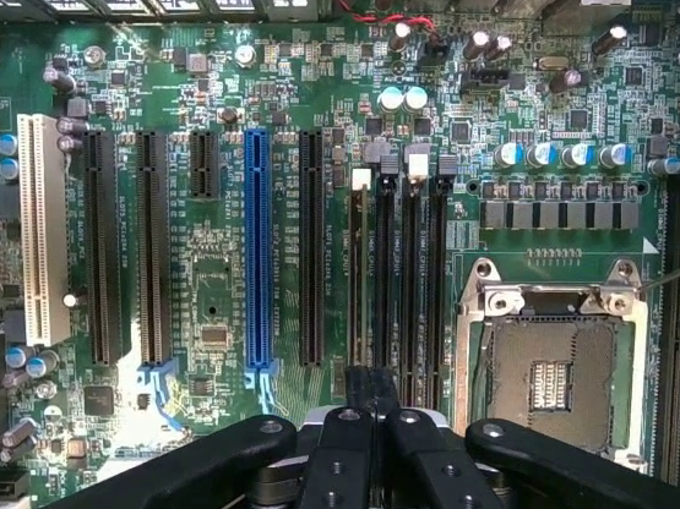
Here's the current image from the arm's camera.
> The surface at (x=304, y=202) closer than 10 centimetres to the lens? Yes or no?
No.
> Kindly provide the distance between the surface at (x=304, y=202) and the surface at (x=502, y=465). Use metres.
Around 0.115 metres.
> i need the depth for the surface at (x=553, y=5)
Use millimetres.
The camera is 171 millimetres from the surface at (x=553, y=5).
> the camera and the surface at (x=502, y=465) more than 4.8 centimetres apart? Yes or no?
Yes.
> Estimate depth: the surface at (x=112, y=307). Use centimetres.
About 18.2 centimetres from the camera.
